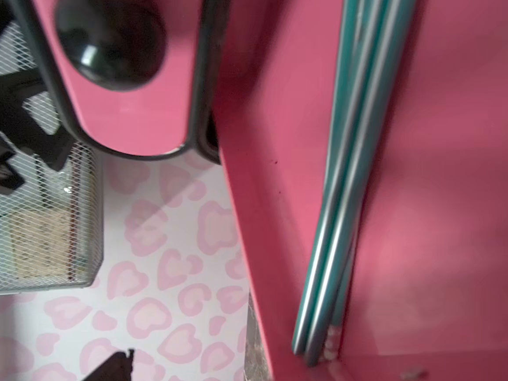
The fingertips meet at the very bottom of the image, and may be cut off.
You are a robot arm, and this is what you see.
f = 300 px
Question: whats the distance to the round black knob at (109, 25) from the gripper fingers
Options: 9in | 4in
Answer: 4in

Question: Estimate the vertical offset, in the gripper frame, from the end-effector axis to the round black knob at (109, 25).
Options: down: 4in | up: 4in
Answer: up: 4in

